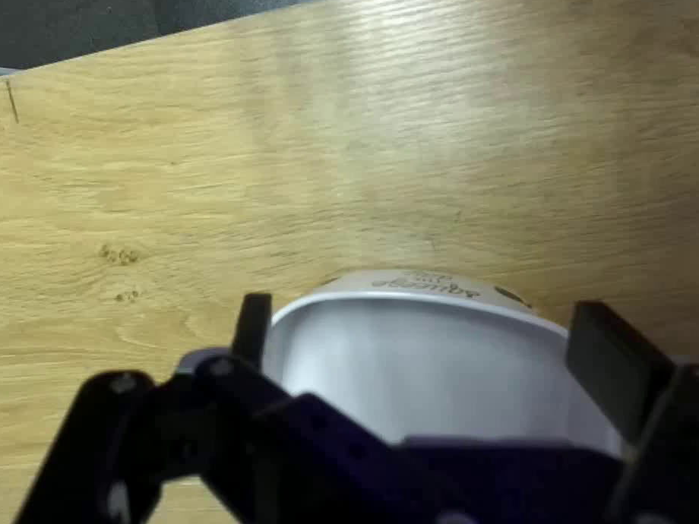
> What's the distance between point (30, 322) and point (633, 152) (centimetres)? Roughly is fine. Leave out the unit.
36
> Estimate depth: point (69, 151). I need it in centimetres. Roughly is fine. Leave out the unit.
32
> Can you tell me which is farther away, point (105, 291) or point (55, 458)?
point (105, 291)
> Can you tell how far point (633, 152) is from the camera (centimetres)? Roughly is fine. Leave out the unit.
28
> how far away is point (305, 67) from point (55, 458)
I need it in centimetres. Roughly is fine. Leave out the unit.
25
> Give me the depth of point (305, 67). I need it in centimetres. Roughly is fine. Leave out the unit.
29
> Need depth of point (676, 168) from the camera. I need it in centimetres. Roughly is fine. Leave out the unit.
28
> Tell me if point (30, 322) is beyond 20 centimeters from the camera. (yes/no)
Yes.
